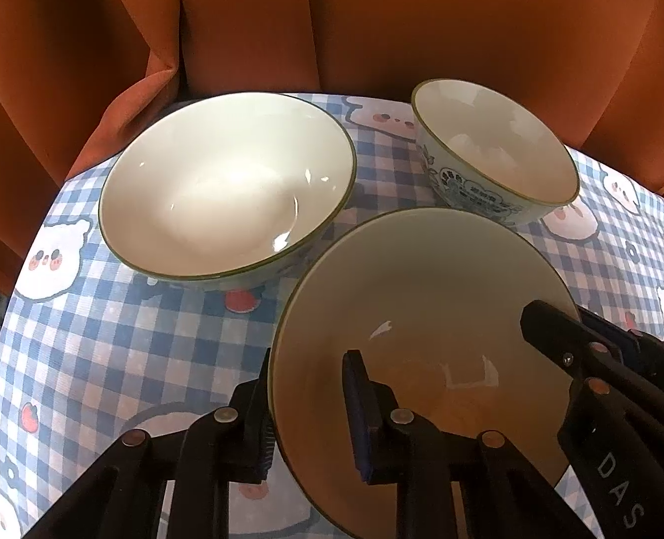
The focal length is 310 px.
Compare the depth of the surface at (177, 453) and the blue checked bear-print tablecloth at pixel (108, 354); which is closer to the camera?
The surface at (177, 453).
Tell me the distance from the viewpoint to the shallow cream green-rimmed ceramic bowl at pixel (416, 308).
12.8 cm.
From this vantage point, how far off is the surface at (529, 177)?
18.8 cm.
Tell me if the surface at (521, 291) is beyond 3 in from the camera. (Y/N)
Y.
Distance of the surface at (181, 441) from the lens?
6.5 cm.
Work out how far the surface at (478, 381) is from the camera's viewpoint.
12.8 cm.
